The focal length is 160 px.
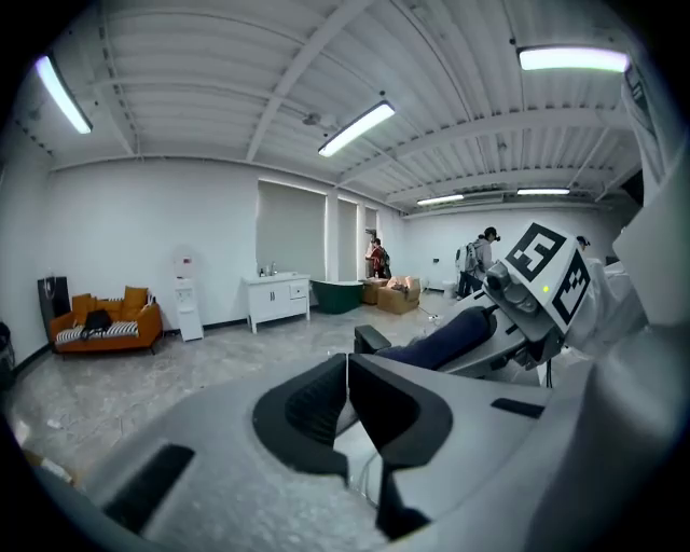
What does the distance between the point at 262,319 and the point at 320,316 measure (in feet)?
3.356

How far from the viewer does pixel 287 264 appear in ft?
9.696

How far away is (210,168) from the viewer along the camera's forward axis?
5.911ft

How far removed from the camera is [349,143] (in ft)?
6.948

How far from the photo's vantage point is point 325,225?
3450 mm

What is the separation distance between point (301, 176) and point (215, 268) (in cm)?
231.4

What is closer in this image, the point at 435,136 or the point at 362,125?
the point at 362,125

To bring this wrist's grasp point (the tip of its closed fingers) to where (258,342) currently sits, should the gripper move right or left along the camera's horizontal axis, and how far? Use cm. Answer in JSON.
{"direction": "left", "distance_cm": 110.8}

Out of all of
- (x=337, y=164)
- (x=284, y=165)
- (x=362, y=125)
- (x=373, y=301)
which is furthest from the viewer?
(x=373, y=301)

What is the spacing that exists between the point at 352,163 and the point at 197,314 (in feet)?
11.501

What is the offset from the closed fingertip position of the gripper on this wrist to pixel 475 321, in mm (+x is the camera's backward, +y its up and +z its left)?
(-24, 6, -125)

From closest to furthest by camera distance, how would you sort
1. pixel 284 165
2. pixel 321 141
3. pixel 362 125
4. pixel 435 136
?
pixel 362 125, pixel 435 136, pixel 321 141, pixel 284 165

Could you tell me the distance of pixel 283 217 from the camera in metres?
2.812

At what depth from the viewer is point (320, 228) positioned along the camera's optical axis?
11.116ft

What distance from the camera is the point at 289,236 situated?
2.935 meters

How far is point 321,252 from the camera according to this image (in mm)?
3460

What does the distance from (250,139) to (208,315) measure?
2.685 m

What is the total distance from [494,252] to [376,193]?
342.0 cm

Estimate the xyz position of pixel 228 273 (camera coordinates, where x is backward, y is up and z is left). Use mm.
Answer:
(-2203, 30, 1790)

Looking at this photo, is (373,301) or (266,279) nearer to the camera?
(266,279)

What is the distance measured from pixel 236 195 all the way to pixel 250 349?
90.07 inches

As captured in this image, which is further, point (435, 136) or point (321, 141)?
point (321, 141)

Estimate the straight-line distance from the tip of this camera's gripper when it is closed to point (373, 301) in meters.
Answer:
3.522

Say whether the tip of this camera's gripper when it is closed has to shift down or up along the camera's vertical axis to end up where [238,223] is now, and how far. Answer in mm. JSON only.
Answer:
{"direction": "up", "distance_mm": 869}

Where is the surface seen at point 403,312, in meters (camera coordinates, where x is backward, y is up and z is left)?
(-2.985, -0.712, -1.151)

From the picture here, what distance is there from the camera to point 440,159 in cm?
223.9

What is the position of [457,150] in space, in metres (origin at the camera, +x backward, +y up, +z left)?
(-1.904, 2.010, -1.825)
